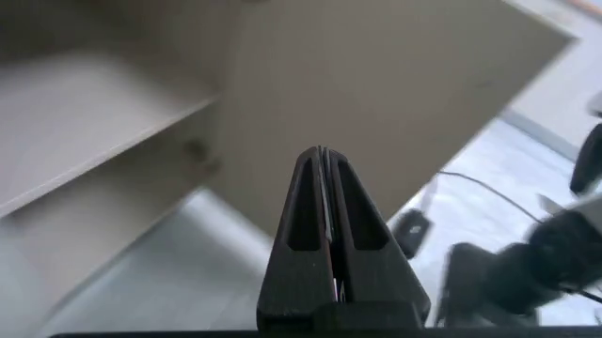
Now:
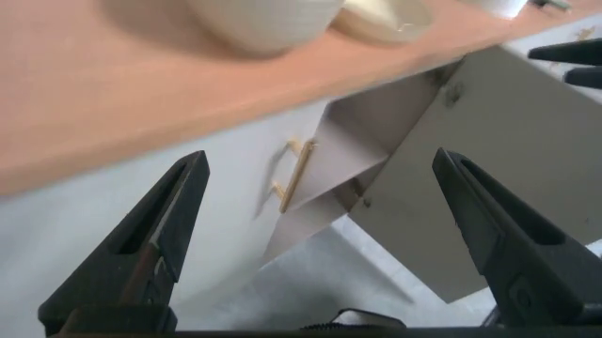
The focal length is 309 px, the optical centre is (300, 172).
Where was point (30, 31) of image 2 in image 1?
out of view
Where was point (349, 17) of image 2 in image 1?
out of view
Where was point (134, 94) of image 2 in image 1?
out of view
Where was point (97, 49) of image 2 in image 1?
out of view
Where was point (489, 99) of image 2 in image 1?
out of view
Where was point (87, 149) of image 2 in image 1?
out of view
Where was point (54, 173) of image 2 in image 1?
out of view
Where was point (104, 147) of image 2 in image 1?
out of view
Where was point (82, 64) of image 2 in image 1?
out of view
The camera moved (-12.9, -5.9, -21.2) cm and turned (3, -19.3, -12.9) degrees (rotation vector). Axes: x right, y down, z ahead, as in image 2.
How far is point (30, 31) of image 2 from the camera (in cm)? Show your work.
In image 1: out of view, so can't triangulate
Depth by eye ≈ 20.3 cm
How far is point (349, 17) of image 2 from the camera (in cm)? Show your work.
In image 1: out of view, so can't triangulate
Depth by eye ≈ 31.6 cm
